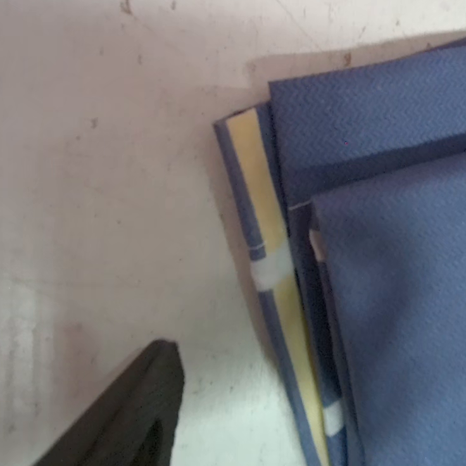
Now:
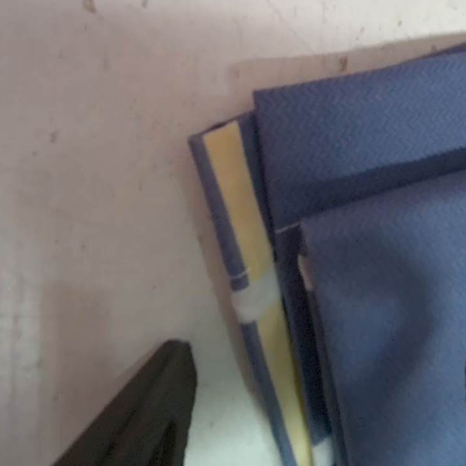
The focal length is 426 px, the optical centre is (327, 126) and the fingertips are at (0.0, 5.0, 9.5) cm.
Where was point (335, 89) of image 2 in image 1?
[341, 80]
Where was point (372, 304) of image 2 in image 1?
[376, 273]
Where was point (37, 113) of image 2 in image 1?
[80, 102]
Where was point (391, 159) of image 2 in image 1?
[392, 144]
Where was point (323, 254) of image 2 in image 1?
[332, 226]
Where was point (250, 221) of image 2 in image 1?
[266, 199]
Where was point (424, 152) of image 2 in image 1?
[421, 138]
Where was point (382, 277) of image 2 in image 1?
[385, 248]
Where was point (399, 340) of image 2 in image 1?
[402, 308]
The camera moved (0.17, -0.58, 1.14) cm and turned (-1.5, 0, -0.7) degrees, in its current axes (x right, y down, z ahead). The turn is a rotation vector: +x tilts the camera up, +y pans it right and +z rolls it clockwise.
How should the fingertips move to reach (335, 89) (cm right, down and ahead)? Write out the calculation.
Match in image 1: (341, 80)
Lens distortion: small
Corrected for the turn = (341, 80) rotated by (1.5, 0, 0.7) degrees = (342, 69)
Parallax in y = 69 − 89 = -20 px
Pixels from centre = 69 − 126 = -57 px
Depth = (focal length × move down − pixels from centre × move ahead) / parallax = (426 × (-0.58) − (-57) × 1.14) / (-20) = (-247.08 − (-64.98)) / (-20) = -182.1 / (-20) = 9.1 cm
Right of the camera = (x − centre x) × depth / focal length = (335 − 327) × 9.1 / 426 = 0.2 cm
Down from the camera = (y − centre y) × depth / focal length = (89 − 126) × 9.1 / 426 = -0.8 cm
Offset = (right, down, depth) − fingertips = (0.2, -0.8, 9.1) − (0.0, 5.0, 9.5) = (0.2, -5.8, -0.4) cm
If I closed now, would that point be between the fingertips? no
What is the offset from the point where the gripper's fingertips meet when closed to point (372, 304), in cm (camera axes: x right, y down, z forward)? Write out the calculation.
Match in image 1: (376, 273)
Lens distortion: small
Corrected for the turn = (376, 273) rotated by (1.5, 0, 0.7) degrees = (374, 261)
Parallax in y = 261 − 304 = -43 px
Pixels from centre = 261 − 126 = 135 px
Depth = (focal length × move down − pixels from centre × move ahead) / parallax = (426 × (-0.58) − 135 × 1.14) / (-43) = (-247.08 − 153.9) / (-43) = -400.98 / (-43) = 9.3 cm
Right of the camera ≈ 1.0 cm
Down from the camera ≈ 3.7 cm
Offset = (right, down, depth) − fingertips = (1.0, 3.7, 9.3) − (0.0, 5.0, 9.5) = (1.0, -1.3, -0.2) cm
If I closed now, would that point be between the fingertips? maybe
